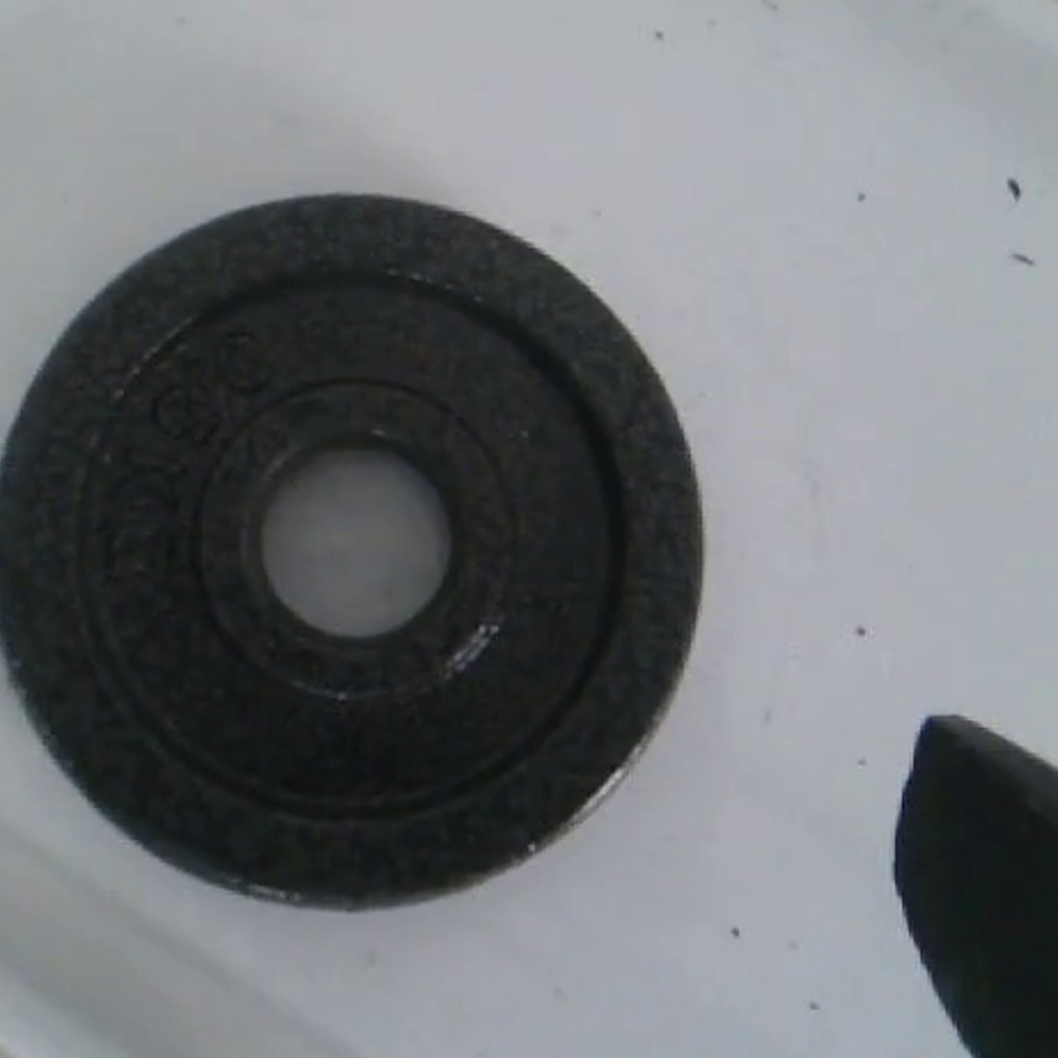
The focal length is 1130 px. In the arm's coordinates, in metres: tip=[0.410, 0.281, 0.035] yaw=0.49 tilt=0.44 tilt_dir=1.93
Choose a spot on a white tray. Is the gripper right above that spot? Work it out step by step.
White tray: pixel (896, 345)
Going straight down, the gripper lands at: (412, 768)
Offset right in the picture ≈ 0.071 m
Offset up in the picture ≈ 0.059 m
Picture right, in the arm's axes = (cos(yaw), sin(yaw)) = (cos(0.49), sin(0.49)) = (0.882, 0.471)
Picture up, in the arm's axes = (-sin(yaw), cos(yaw)) = (-0.471, 0.882)
Move = offset right × picture right + offset up × picture up = 0.071 × (0.882, 0.471) + 0.059 × (-0.471, 0.882) = (0.035, 0.085) m
New position = tip + move = (0.410, 0.281) + (0.035, 0.085) = (0.445, 0.366) m
Length of the move = √(0.035² + 0.085²) = 0.092 m
Lined up (within 0.02 m)? 0.092 ≥ 0.02, so no
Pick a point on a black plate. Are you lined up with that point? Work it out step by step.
Black plate: pixel (349, 545)
Going straight down, the gripper lands at: (412, 768)
Offset right in the picture ≈ -0.009 m
Offset up in the picture ≈ 0.028 m
Picture right, in the arm's axes = (cos(yaw), sin(yaw)) = (cos(0.49), sin(0.49)) = (0.882, 0.471)
Picture up, in the arm's axes = (-sin(yaw), cos(yaw)) = (-0.471, 0.882)
Move = offset right × picture right + offset up × picture up = -0.009 × (0.882, 0.471) + 0.028 × (-0.471, 0.882) = (-0.021, 0.020) m
New position = tip + move = (0.410, 0.281) + (-0.021, 0.020) = (0.389, 0.301) m
Length of the move = √((-0.021)² + 0.020²) = 0.029 m
Lined up (within 0.02 m)? 0.029 ≥ 0.02, so no
